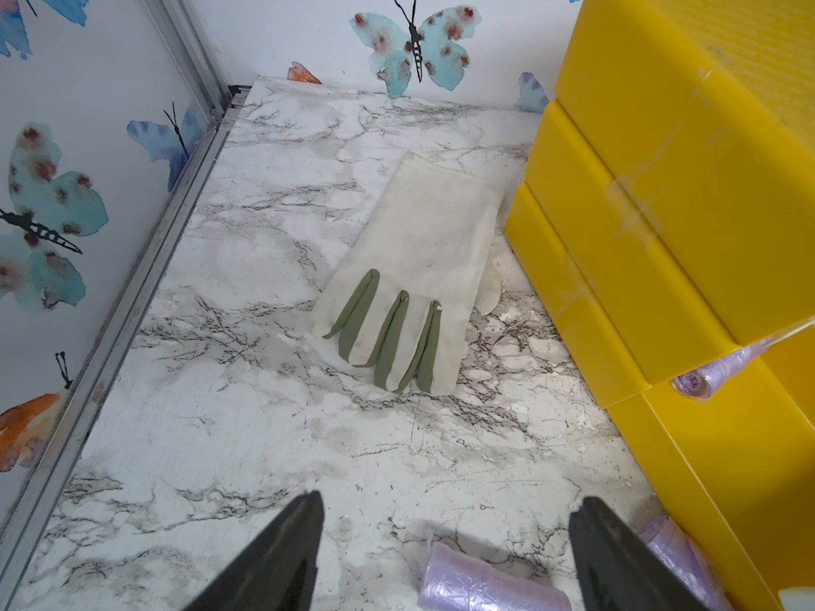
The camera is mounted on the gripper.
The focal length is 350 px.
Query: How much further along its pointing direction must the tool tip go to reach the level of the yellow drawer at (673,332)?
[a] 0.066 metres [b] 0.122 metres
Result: b
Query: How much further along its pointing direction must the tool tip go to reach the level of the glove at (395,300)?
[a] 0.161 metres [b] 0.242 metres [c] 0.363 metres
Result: b
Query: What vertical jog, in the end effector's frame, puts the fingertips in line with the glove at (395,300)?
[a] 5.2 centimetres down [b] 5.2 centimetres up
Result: a
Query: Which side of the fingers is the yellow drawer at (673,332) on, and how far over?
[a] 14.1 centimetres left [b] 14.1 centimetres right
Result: b
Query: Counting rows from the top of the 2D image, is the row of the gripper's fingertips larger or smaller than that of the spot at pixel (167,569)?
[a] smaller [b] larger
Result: a
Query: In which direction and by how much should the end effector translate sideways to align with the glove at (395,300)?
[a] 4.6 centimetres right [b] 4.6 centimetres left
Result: b
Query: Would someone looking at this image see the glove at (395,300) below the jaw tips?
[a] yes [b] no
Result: b
